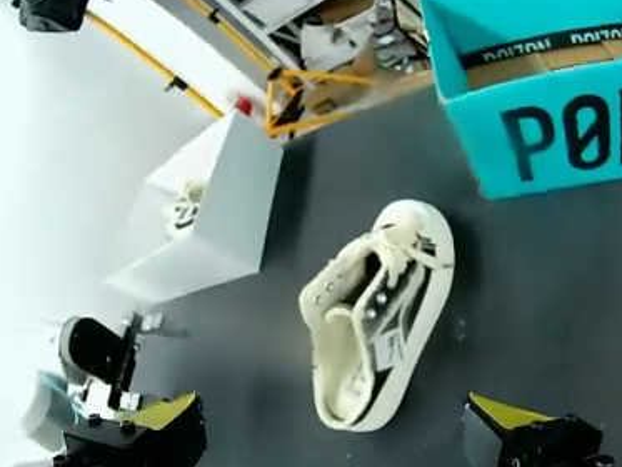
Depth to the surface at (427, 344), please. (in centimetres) 33.9 cm
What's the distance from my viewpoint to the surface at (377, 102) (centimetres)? 185.1 cm
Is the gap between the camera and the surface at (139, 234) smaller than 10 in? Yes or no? no
